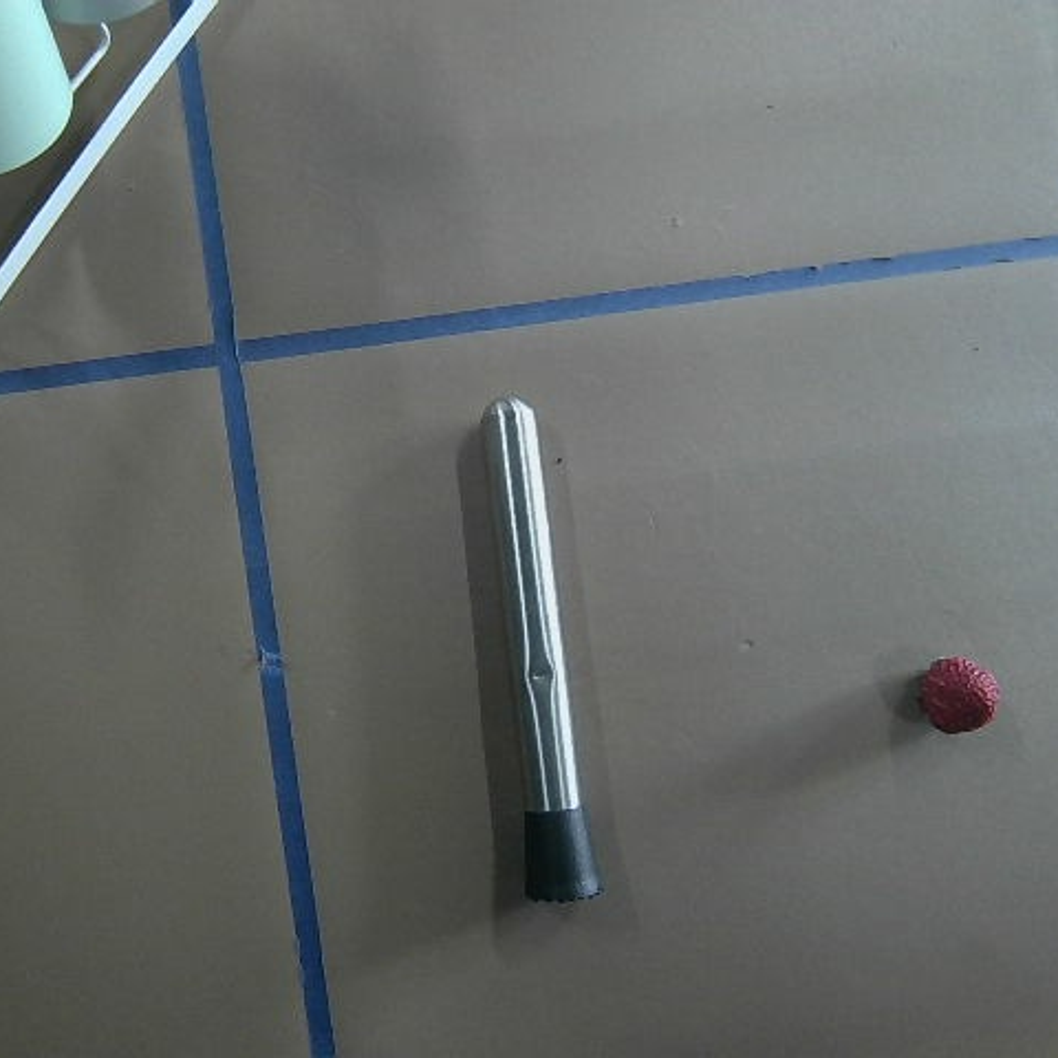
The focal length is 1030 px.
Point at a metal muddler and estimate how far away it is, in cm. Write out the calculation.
Pixel: (560, 858)
Edges: (517, 396), (565, 901)
Size in the image = sqrt((565 - 517)^2 + (901 - 396)^2) = 507 px
Real size ≈ 20.8 cm
Depth = focal length * real size / size in the image = 1030 * 20.8 / 507 = 42.3 cm
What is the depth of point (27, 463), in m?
0.435
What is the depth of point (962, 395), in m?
0.465
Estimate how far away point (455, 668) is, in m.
0.439
